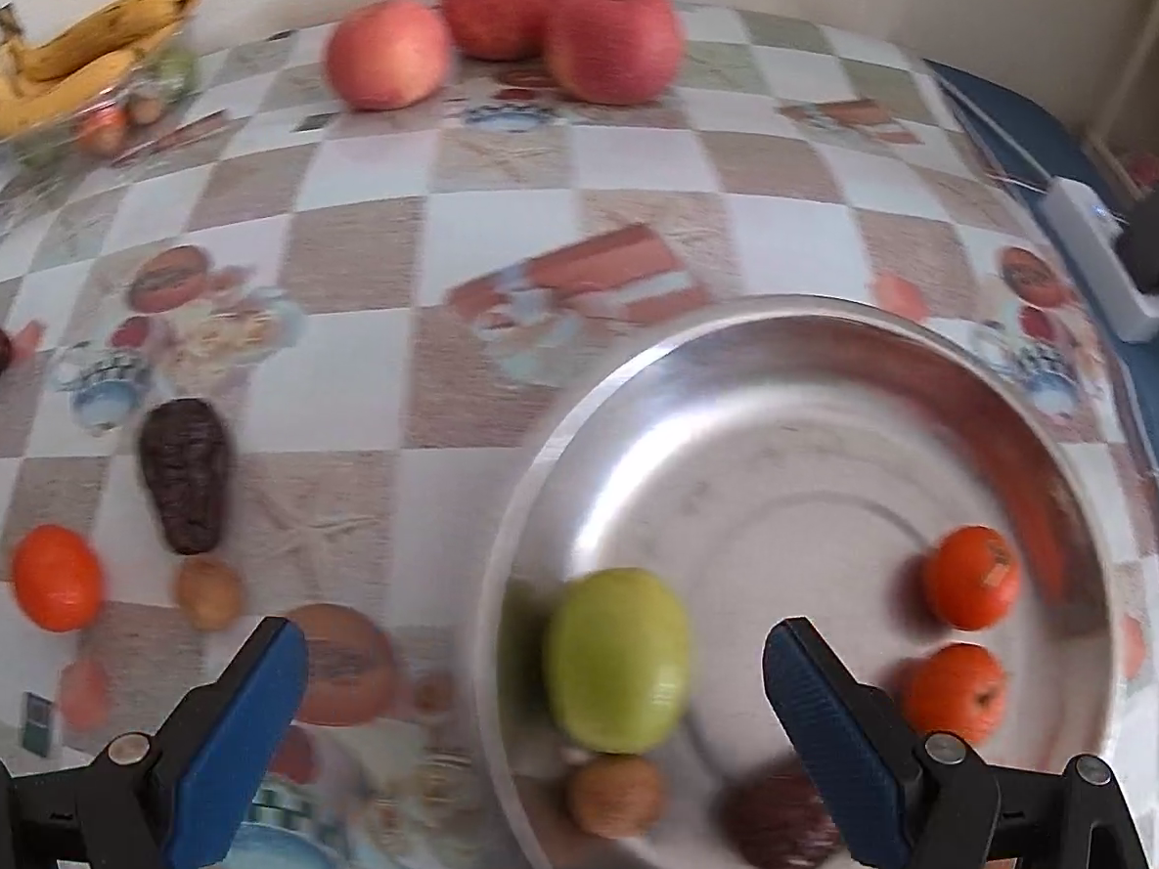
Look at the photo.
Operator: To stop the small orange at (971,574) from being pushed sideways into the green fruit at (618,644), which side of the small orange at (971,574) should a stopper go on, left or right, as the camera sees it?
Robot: Left
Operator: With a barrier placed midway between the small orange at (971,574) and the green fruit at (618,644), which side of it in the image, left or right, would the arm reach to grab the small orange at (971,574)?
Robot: Right
